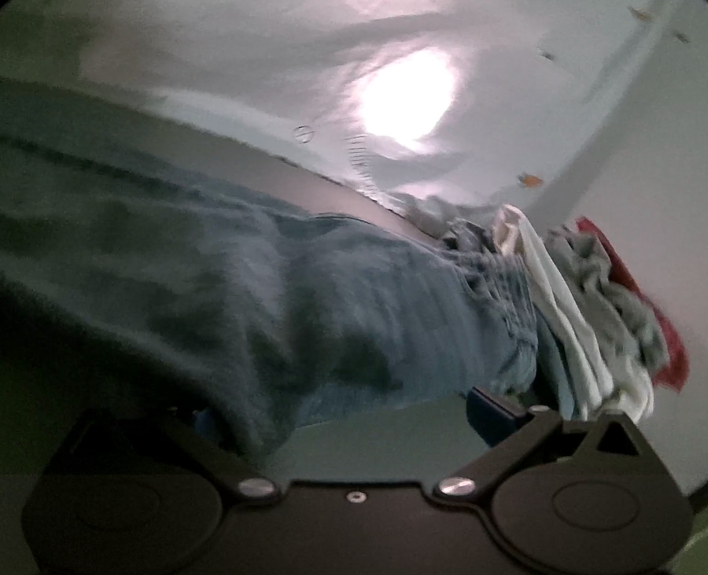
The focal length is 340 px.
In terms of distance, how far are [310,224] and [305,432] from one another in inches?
6.76

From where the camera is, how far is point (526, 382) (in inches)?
11.53

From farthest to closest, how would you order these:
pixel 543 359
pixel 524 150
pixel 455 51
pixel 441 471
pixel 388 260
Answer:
1. pixel 524 150
2. pixel 455 51
3. pixel 543 359
4. pixel 388 260
5. pixel 441 471

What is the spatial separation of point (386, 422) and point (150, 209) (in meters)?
0.21

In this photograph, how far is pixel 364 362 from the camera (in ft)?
0.62

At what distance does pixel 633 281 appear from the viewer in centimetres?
31.5

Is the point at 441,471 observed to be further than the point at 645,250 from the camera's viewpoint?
No

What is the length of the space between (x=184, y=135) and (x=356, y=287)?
1.039 feet

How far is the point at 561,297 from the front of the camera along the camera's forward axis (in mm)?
338

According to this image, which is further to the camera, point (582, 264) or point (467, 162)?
point (467, 162)

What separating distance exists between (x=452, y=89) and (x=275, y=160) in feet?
0.99

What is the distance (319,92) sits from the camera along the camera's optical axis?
42.7cm

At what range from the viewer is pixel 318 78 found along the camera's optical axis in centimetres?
40.7

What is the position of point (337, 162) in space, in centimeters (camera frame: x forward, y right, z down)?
(52.9, -2.7, -20.4)

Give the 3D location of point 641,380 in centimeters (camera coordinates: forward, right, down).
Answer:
(28.0, 33.5, 10.5)

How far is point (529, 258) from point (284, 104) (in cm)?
38.6

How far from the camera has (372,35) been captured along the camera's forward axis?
1.213ft

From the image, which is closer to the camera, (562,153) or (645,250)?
(645,250)

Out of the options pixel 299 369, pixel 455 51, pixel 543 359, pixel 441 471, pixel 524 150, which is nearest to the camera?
pixel 299 369

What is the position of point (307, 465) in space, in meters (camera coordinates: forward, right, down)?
(0.153, -0.024, 0.089)

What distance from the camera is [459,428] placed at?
241mm

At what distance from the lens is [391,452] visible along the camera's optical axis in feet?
0.62

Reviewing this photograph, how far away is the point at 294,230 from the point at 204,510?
9.45 inches
